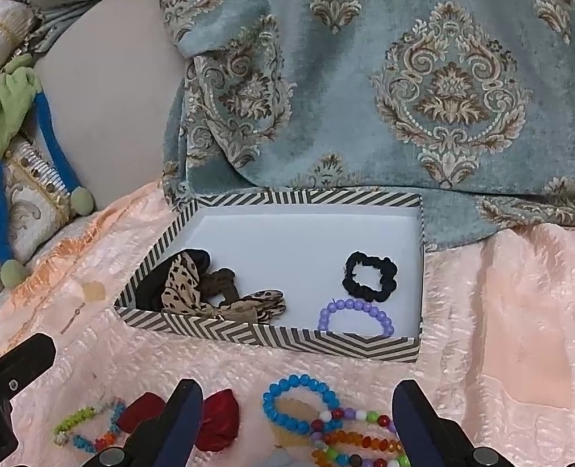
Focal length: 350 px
front-most of the spot at pixel 444,62, the spot at pixel 469,387	The spot at pixel 469,387.
camera range to the spot at pixel 214,351	31.9 cm.
viewer distance to the spot at pixel 25,234	64.5 cm.
the spot at pixel 269,305 distance to camera	34.2 cm.
the spot at pixel 311,302 to the spot at pixel 226,392 depth separation	8.2 cm.
the spot at pixel 226,392–the spot at pixel 214,351 distance	5.7 cm.
